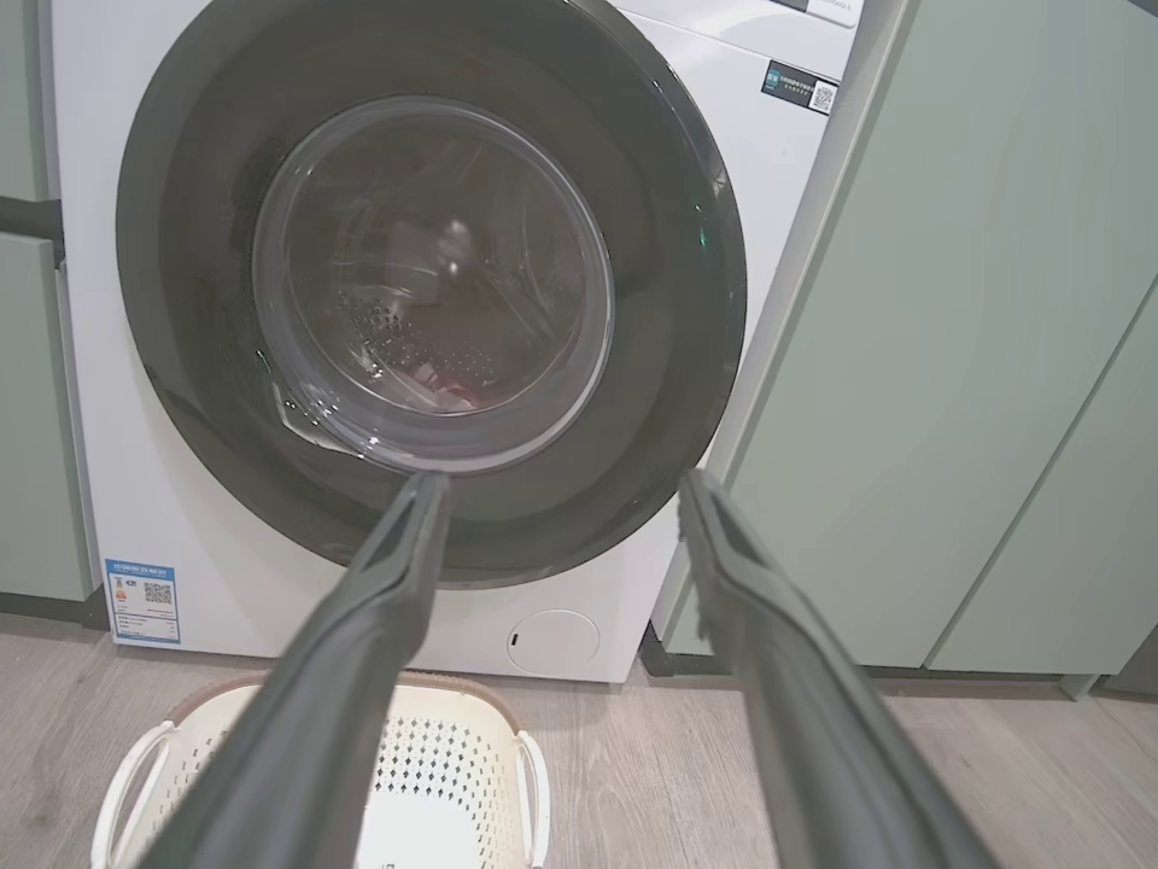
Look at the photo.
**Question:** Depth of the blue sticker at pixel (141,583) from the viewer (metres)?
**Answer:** Its depth is about 0.610 metres.

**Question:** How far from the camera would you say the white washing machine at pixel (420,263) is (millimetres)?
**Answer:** Roughly 537 millimetres.

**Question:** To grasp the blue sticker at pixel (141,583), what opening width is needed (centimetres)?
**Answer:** 7.2 centimetres wide.

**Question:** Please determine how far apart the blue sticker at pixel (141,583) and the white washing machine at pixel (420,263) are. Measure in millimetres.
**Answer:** Roughly 453 millimetres.

